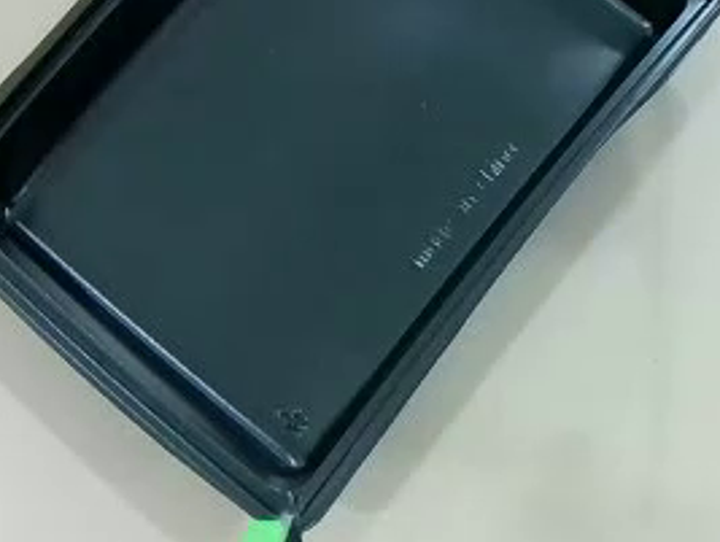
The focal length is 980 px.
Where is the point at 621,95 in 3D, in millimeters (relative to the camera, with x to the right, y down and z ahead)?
(67, -46, 241)

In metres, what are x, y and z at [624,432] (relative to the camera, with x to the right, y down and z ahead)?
(0.072, 0.045, 0.257)

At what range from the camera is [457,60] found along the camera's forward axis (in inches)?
10.76

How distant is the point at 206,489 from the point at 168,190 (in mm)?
84

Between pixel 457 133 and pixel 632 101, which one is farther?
pixel 457 133

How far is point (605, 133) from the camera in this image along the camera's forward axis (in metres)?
0.236

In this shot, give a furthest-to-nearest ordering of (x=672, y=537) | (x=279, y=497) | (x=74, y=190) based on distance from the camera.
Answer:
(x=74, y=190), (x=672, y=537), (x=279, y=497)

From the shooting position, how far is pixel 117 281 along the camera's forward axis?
268mm

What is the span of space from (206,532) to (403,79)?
5.44 inches

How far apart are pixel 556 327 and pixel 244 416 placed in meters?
0.089

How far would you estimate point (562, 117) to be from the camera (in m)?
0.268

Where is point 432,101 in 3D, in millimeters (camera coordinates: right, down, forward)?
(20, -48, 272)

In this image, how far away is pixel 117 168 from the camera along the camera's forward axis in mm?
272

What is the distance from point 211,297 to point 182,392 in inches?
1.13

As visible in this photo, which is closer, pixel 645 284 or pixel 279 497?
pixel 279 497

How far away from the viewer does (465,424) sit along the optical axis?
25.9 cm

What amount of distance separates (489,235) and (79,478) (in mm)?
132

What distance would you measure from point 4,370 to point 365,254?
0.361ft

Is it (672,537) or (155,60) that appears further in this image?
(155,60)

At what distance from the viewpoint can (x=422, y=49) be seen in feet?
0.899

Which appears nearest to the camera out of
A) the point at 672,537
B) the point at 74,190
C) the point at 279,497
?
the point at 279,497

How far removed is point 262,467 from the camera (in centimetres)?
24.1

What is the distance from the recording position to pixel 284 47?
0.276m
